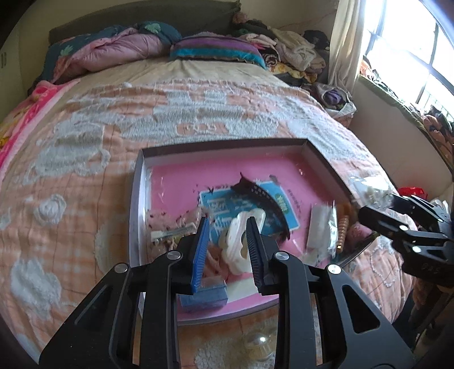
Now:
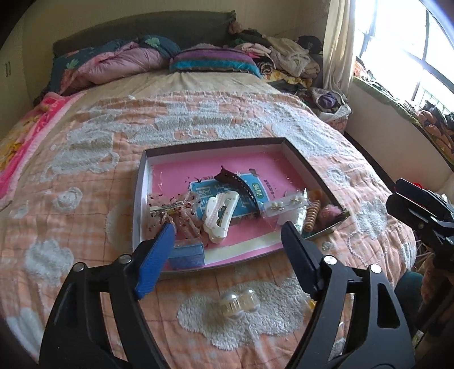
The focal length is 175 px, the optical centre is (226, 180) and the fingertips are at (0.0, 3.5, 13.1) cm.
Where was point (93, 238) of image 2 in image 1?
[81, 263]
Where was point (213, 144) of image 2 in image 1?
[226, 143]
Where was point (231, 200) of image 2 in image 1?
[256, 221]
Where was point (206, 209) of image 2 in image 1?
[228, 236]
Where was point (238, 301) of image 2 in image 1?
[267, 343]
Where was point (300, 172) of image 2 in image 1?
[325, 180]
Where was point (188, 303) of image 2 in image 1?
[206, 346]
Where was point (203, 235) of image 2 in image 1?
[222, 267]
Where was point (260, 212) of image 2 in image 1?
[287, 232]
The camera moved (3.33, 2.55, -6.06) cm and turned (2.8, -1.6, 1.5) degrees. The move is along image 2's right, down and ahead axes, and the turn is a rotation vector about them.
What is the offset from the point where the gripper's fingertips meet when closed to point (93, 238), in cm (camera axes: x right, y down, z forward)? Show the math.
Match in image 1: (81, 263)
Lens distortion: too large to triangulate
Estimated depth ≈ 19.8 cm
Right of the camera ≈ -20.2 cm
Down from the camera ≈ 8.7 cm
Offset = (right, down, depth) − fingertips = (-20.2, 8.7, 19.8) − (0.0, 3.5, 13.1) = (-20.2, 5.2, 6.7) cm
Between the fingers? no
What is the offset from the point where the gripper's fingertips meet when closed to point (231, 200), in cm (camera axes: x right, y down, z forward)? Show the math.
Match in image 1: (256, 221)
Lens distortion: small
Corrected for the turn = (256, 221) rotated by (-2.8, 1.6, -1.5) degrees = (263, 229)
Parallax in x = 263 − 231 = 32 px
Pixels from centre = 263 − 226 = 37 px
Depth = (focal length × move right − pixels from centre × move ahead) ÷ parallax = (175 × 3.33 − 37 × (-6.06)) ÷ 32 = (582.75 − (-224.22)) ÷ 32 = 806.97 ÷ 32 = 25.2 cm
Right of the camera = (x − centre x) × depth ÷ focal length = (231 − 226) × 25.2 ÷ 175 = 0.7 cm
Down from the camera = (y − centre y) × depth ÷ focal length = (200 − 180) × 25.2 ÷ 175 = 2.9 cm
Offset = (right, down, depth) − fingertips = (0.7, 2.9, 25.2) − (0.0, 3.5, 13.1) = (0.7, -0.6, 12.1) cm
Between the fingers? no
